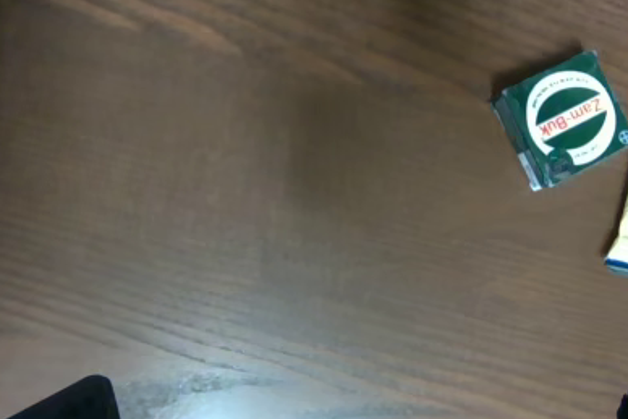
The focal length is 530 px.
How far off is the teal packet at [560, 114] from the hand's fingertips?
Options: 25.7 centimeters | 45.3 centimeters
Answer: 25.7 centimeters
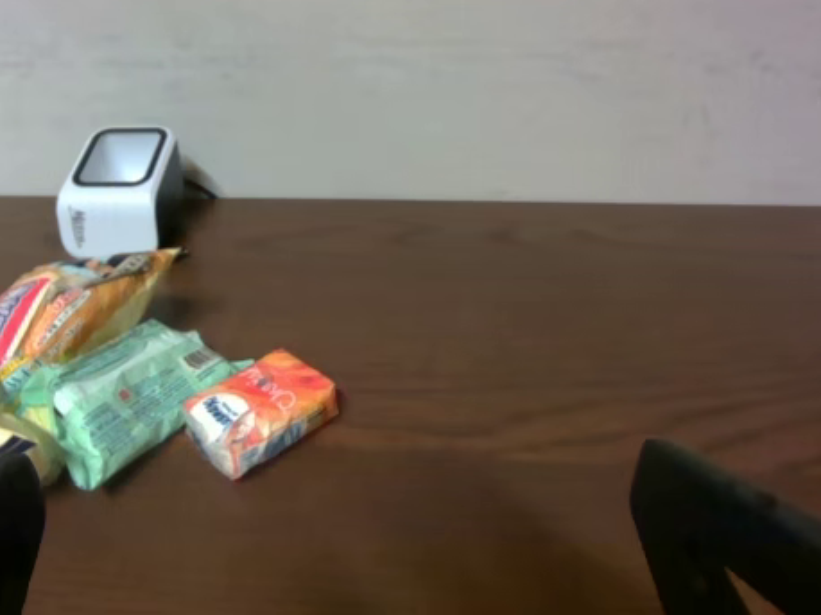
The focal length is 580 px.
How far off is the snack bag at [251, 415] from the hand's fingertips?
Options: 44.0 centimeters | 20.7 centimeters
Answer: 20.7 centimeters
